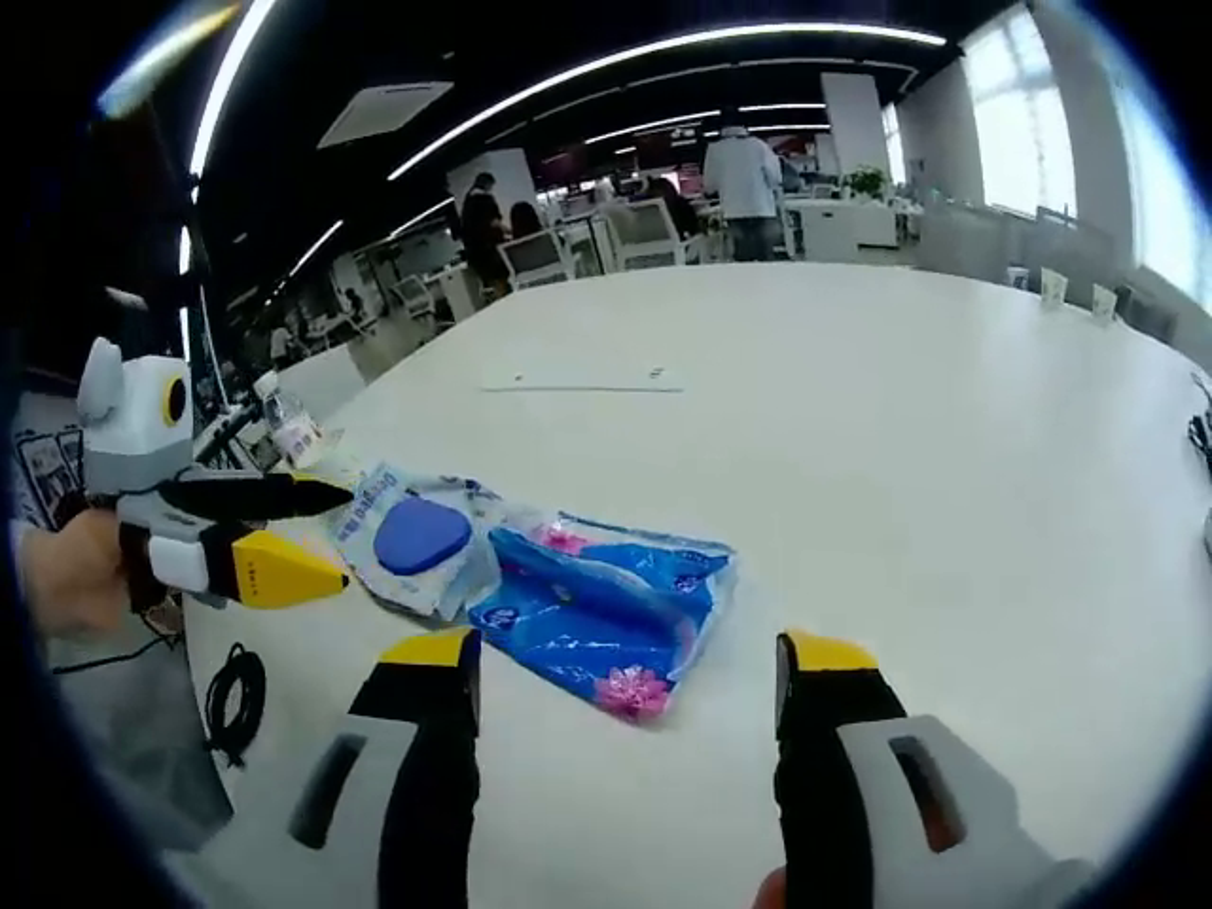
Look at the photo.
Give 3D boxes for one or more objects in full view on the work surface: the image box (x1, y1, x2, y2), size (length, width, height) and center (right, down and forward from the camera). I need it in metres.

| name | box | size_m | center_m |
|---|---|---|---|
| blue plastic packet | [470, 513, 735, 722] | [0.144, 0.108, 0.044] | [-0.011, 0.070, 0.207] |

